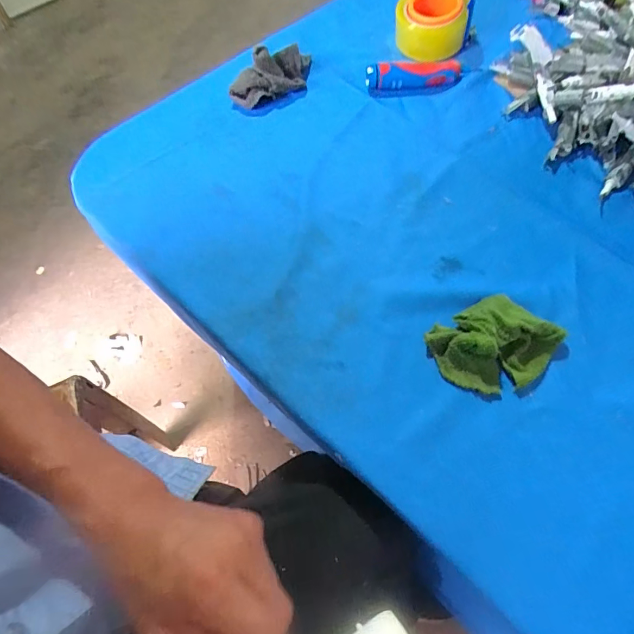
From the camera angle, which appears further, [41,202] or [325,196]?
[41,202]

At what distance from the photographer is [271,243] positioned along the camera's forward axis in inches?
18.68

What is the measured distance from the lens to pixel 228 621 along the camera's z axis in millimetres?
222

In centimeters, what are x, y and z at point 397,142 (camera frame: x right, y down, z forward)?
(10.4, -22.6, 55.1)

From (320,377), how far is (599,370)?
10.11 inches

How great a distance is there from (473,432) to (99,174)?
1.730 ft

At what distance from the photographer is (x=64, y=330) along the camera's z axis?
1.233m

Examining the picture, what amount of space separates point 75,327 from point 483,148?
1.152 m

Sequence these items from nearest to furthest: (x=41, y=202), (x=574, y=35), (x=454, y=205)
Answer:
1. (x=454, y=205)
2. (x=574, y=35)
3. (x=41, y=202)

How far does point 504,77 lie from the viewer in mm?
586

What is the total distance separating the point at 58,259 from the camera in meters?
1.246

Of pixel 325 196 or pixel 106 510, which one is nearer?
pixel 106 510

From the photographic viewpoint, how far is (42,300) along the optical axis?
1270mm

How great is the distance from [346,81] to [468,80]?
169mm

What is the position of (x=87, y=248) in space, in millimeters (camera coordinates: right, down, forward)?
(-687, -203, 1274)

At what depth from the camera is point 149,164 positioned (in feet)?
1.787

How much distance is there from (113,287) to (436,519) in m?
1.138

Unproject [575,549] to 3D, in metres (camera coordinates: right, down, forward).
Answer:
(0.199, 0.179, 0.328)

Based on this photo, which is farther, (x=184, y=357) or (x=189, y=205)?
(x=184, y=357)

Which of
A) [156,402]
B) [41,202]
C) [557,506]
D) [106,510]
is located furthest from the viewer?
[41,202]

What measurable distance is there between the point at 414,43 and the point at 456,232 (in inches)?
13.56

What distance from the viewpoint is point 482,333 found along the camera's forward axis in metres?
0.379

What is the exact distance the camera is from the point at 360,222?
1.605ft
